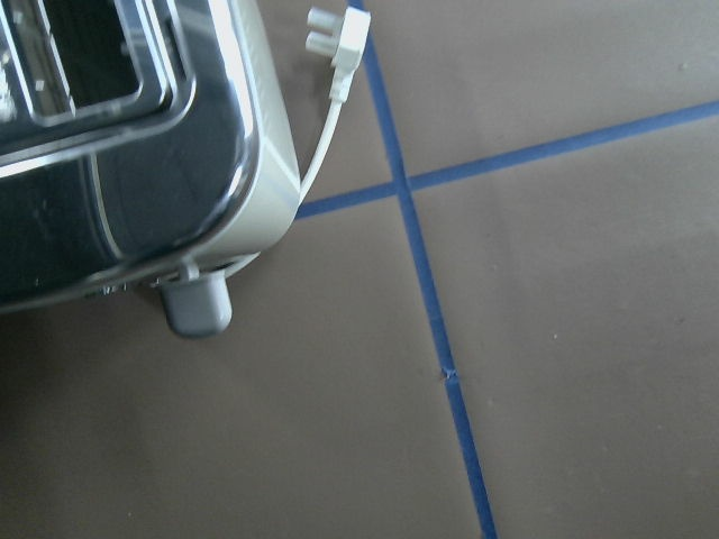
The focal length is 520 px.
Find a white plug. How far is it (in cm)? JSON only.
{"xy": [343, 42], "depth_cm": 31.3}
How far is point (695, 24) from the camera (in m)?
0.349
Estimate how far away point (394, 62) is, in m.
0.346
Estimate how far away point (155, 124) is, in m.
0.168
